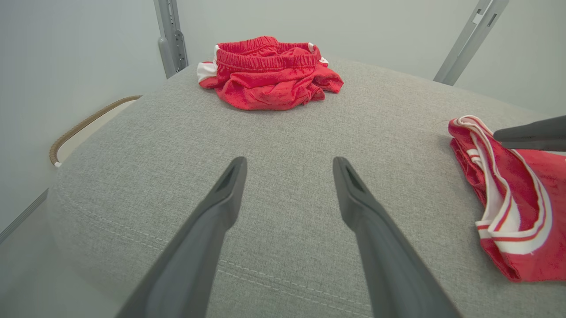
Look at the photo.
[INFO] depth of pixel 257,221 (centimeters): 19
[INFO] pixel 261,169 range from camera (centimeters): 22
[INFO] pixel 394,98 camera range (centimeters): 35
